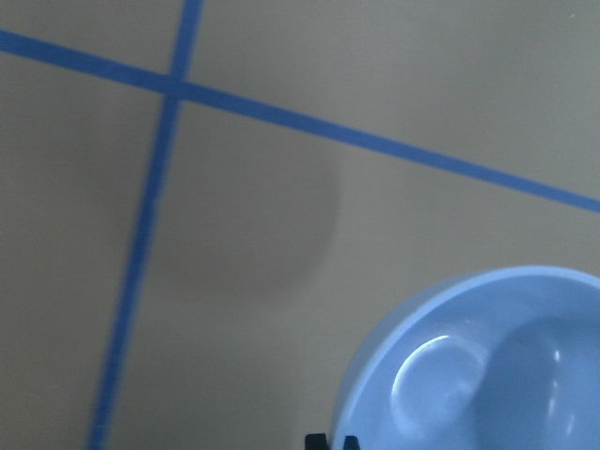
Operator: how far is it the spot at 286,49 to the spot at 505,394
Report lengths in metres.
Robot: approximately 0.217 metres
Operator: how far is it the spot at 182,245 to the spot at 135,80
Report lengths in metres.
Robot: approximately 0.093 metres
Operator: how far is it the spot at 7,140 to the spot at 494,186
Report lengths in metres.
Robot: approximately 0.308 metres
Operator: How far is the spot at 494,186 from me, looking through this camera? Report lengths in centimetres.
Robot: approximately 32.2 centimetres
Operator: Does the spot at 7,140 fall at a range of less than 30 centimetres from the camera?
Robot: yes
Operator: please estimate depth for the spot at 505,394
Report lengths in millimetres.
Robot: approximately 204 millimetres
